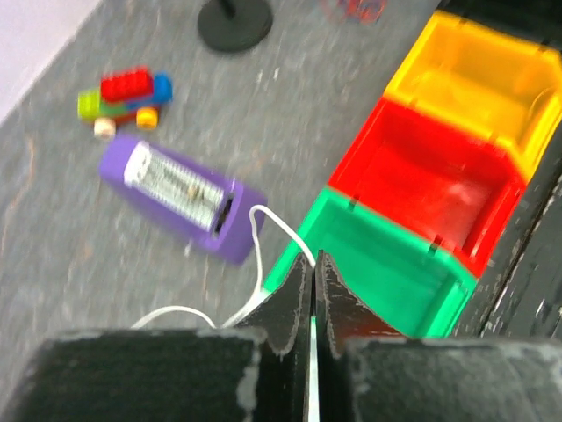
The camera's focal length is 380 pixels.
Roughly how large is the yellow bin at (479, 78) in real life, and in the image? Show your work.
Real span ≈ 18.1 cm
Edge pixels: (416, 41), (557, 125)
Apparent span = √((557 - 416)² + (125 - 41)²) = 164 px
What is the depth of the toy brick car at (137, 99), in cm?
52.4
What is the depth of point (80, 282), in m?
0.489
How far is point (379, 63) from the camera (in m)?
0.511
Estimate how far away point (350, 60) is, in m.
0.519
